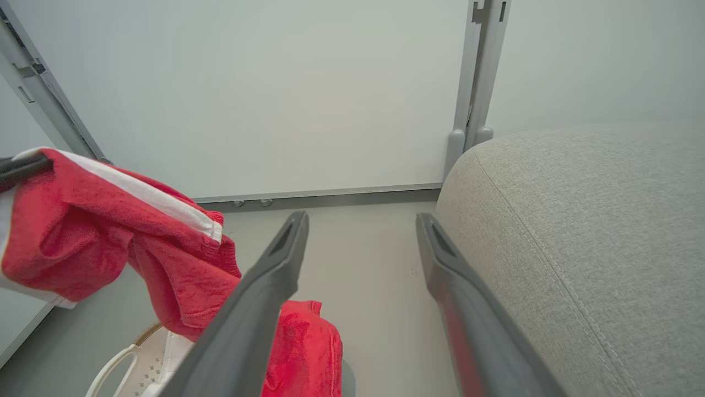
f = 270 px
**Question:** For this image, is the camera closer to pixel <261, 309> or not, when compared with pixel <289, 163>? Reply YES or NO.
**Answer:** YES

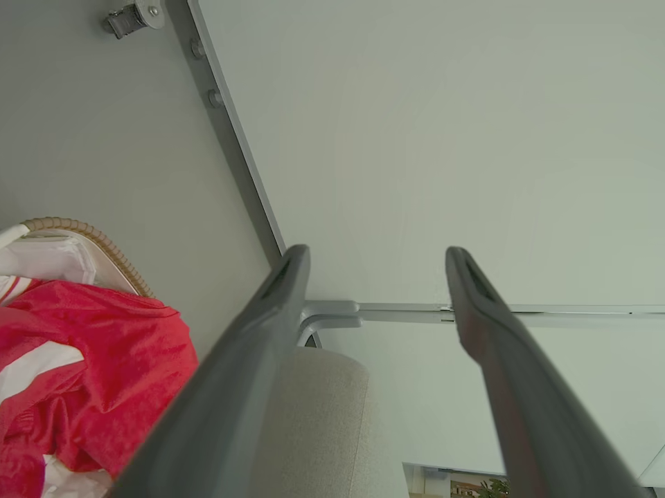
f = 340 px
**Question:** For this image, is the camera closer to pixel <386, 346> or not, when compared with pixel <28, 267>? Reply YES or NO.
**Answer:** NO

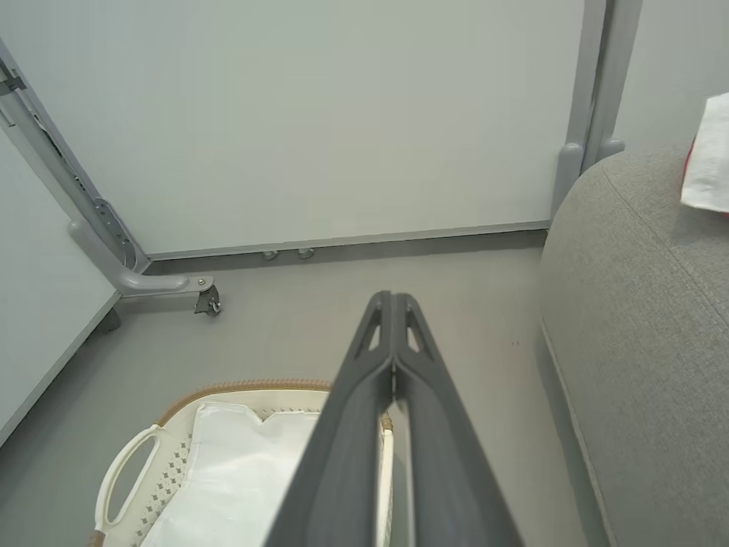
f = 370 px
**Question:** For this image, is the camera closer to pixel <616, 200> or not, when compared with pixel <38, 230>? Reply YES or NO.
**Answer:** YES

